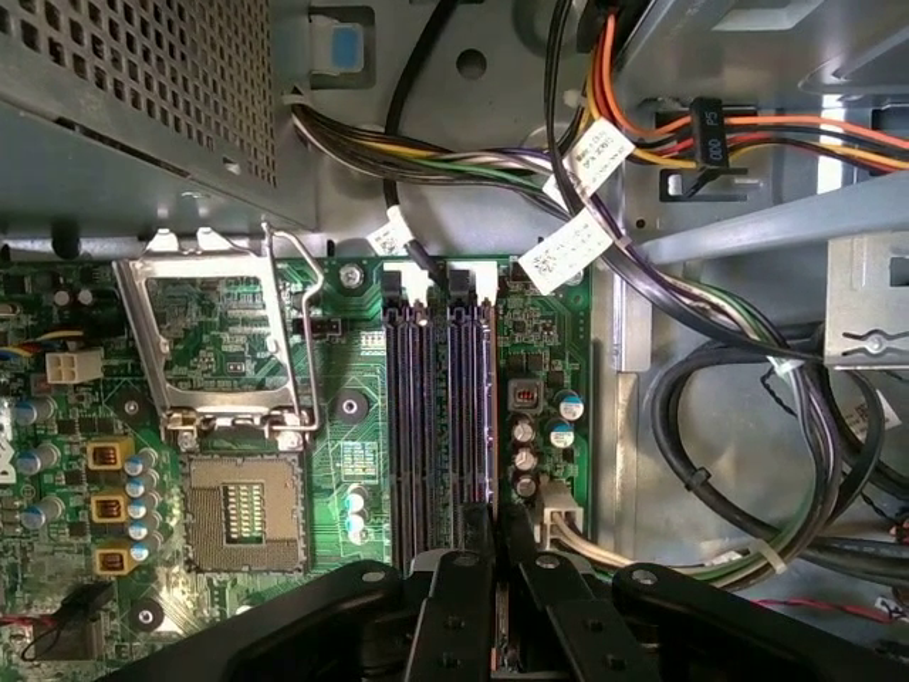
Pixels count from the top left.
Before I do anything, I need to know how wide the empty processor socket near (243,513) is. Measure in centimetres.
Approx. 3.8 centimetres
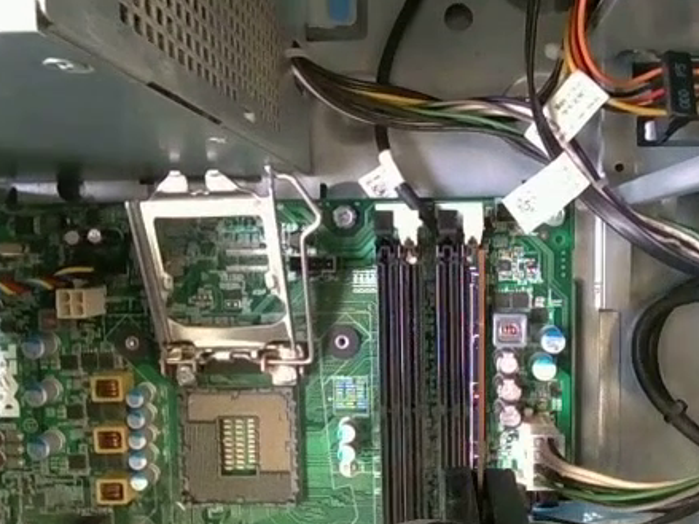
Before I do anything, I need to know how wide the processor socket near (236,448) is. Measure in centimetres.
Approx. 4.0 centimetres
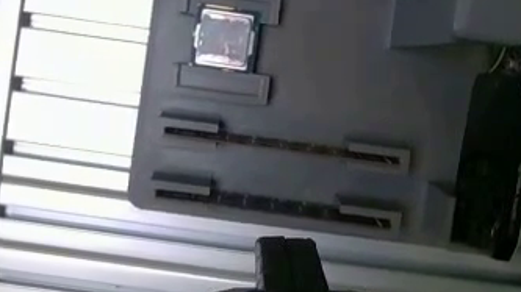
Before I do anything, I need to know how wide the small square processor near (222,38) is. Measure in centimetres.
Approx. 3.5 centimetres
